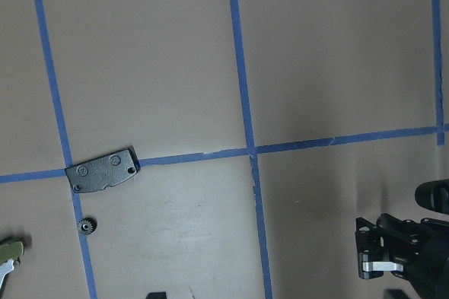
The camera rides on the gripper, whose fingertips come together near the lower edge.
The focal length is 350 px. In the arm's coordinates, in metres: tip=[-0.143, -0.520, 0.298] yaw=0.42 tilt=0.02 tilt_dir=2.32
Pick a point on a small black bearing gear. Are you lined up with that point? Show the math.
Small black bearing gear: at (87, 226)
Spot straight below the gripper: (258, 191)
Offset right in the image ≈ -0.226 m
Offset up in the image ≈ -0.042 m
Image right, in the arm's axes = (cos(yaw), sin(yaw)) = (cos(0.42), sin(0.42)) = (0.913, 0.408)
Image up, in the arm's axes = (-sin(yaw), cos(yaw)) = (-0.408, 0.913)
Move = offset right × image right + offset up × image up = -0.226 × (0.913, 0.408) + (-0.042) × (-0.408, 0.913) = (-0.189, -0.131) m
Target = tip + move = (-0.143, -0.520) + (-0.189, -0.131) = (-0.332, -0.651) m
Length of the move = √((-0.189)² + (-0.131)²) = 0.230 m
Lined up (within 0.02 m)? 0.230 ≥ 0.02, so no
